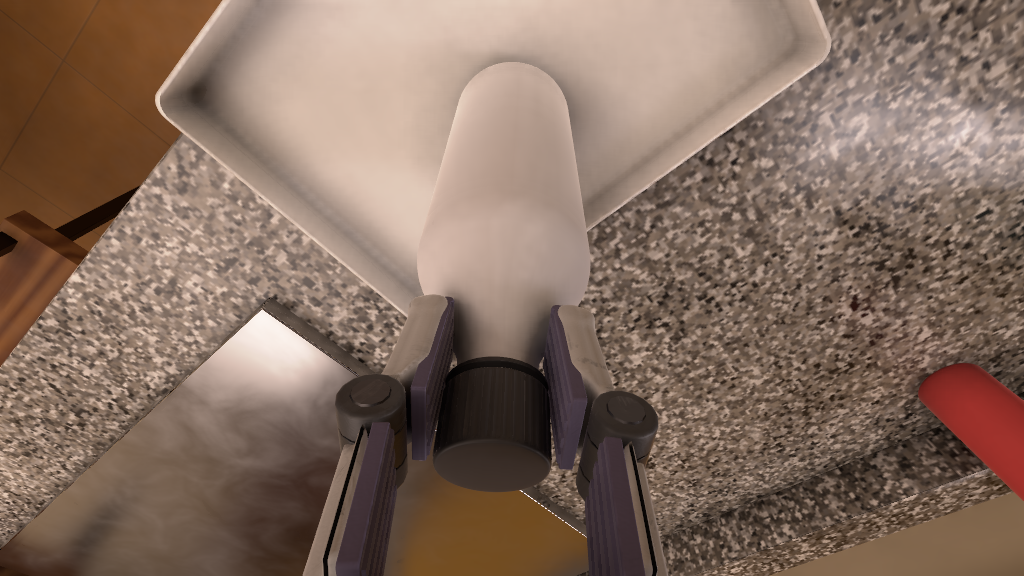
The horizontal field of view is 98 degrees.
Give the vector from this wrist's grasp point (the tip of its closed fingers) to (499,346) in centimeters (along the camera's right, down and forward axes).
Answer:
(0.0, -0.4, -0.1)

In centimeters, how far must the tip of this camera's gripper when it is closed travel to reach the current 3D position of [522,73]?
17.1

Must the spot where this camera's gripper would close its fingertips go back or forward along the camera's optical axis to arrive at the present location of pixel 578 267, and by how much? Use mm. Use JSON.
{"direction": "forward", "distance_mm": 25}

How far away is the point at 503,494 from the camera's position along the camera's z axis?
479 mm

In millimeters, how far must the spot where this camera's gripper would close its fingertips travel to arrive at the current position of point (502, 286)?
23

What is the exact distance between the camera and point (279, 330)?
35.7 centimetres

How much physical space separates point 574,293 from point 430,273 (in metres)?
0.05

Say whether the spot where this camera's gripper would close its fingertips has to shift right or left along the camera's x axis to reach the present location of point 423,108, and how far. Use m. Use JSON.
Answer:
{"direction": "left", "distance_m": 0.051}

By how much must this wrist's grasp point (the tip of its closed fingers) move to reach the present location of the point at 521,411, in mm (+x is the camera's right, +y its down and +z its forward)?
(6, 11, -18)

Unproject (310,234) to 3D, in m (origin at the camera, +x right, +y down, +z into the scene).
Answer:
(-0.130, -0.034, 0.291)

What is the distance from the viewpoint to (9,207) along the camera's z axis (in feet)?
4.14

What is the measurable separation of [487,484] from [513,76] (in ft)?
0.65

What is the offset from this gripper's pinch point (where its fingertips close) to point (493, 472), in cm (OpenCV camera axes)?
(-0.1, 2.8, -1.3)

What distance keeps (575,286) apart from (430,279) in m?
0.05

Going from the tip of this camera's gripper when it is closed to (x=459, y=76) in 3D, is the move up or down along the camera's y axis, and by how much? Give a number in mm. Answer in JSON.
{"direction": "up", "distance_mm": 148}

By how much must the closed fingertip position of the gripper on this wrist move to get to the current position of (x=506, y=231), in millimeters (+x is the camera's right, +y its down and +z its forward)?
(2, -40, 13)

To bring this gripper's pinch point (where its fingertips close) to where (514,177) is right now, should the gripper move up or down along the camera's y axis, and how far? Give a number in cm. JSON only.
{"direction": "up", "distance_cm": 6.1}

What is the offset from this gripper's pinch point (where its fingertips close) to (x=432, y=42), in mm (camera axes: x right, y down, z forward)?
(-42, -163, 126)

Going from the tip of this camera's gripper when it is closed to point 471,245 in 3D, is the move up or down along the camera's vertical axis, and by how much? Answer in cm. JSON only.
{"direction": "up", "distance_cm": 3.5}

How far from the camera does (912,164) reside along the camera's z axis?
0.31 meters
